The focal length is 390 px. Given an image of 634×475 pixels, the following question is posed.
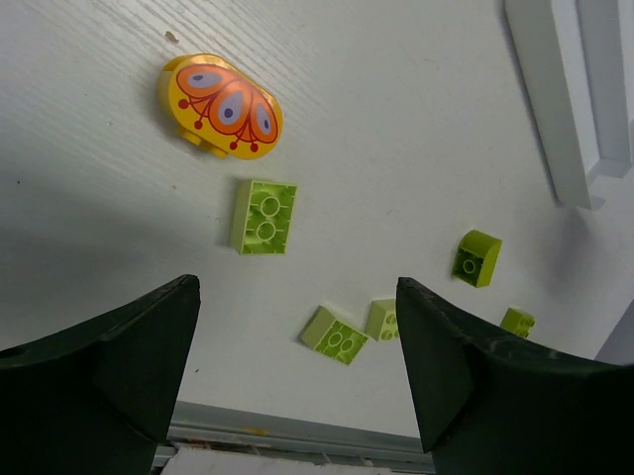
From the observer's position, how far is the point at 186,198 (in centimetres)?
23.2

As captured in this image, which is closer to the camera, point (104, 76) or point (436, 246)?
point (104, 76)

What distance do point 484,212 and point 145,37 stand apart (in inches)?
12.89

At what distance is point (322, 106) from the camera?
0.255m

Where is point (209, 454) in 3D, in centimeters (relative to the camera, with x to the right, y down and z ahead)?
(-8.1, 17.2, 31.0)

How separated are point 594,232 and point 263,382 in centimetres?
48.8

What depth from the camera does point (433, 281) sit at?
14.99 inches

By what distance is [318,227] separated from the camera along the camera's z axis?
0.945ft

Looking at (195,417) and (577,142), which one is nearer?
(195,417)

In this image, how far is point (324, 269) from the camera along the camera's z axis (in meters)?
0.306

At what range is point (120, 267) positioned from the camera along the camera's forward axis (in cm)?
22.7

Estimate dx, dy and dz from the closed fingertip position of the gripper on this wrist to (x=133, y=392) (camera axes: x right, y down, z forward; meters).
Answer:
(-0.039, 0.021, -0.053)

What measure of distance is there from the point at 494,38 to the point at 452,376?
31.5 centimetres

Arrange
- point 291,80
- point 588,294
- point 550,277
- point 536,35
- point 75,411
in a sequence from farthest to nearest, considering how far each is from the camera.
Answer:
point 588,294 > point 550,277 > point 536,35 > point 291,80 > point 75,411

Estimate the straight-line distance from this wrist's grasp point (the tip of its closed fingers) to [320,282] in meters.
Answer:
0.161

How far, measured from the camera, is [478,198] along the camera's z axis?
1.217 ft

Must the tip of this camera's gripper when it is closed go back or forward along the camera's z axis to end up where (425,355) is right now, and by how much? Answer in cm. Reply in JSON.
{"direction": "back", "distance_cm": 4.0}

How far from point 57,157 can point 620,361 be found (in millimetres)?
918

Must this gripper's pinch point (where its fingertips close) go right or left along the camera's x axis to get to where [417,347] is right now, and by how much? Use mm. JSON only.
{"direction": "right", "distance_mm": 38}

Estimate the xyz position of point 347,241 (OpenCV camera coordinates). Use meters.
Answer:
(0.030, 0.001, 0.308)

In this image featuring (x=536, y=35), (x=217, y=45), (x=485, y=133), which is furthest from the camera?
(x=485, y=133)

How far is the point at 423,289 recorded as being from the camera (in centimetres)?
12.8

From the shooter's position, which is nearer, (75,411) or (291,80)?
(75,411)

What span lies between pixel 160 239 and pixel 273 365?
14.5 centimetres

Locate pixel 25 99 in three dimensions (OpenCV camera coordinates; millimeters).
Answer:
(-132, -66, 179)

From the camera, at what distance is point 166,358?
118 millimetres

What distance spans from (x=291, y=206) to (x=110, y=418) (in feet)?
0.570
